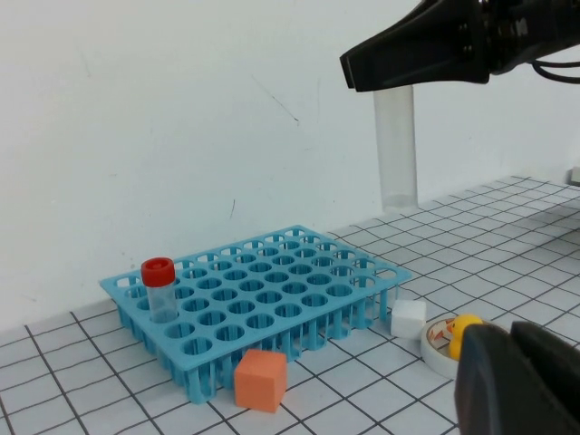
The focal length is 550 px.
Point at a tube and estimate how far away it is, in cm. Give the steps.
Location: (396, 145)
Opposite edges: (377, 150), (415, 147)
Size in the image = sqrt((415 - 377)^2 + (150 - 147)^2) = 38 px
Physical size: about 2.5 cm
Depth = focal length * physical size / size in the image = 550 * 2.5 / 38 = 36.2 cm
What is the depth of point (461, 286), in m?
0.721
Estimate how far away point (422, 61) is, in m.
0.328
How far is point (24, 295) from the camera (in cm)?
61.6
